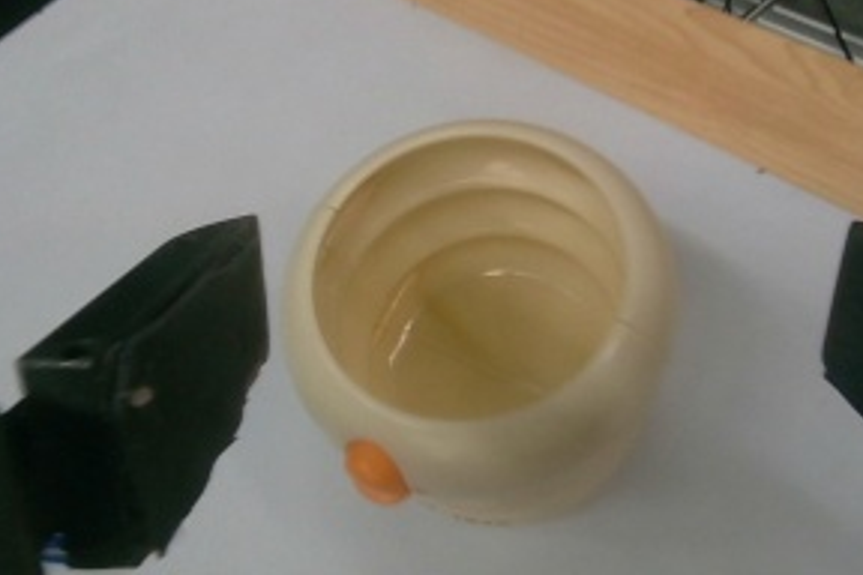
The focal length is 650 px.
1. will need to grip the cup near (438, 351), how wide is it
9.5cm
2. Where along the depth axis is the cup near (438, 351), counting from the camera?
24.9cm
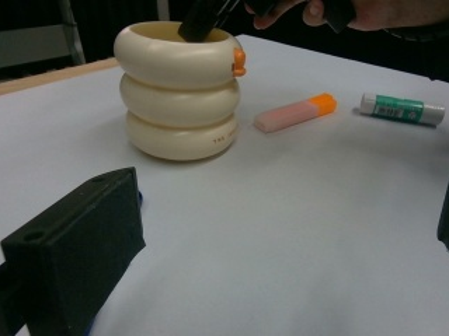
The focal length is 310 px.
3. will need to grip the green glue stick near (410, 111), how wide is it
2.9cm
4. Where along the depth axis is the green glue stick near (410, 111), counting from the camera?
37.1cm
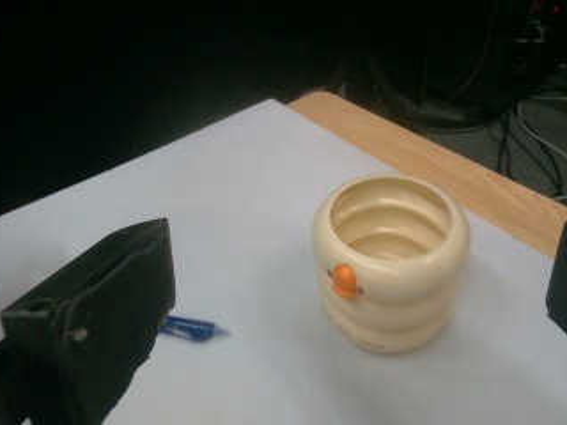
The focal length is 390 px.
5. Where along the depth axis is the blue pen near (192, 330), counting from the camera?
30.2cm
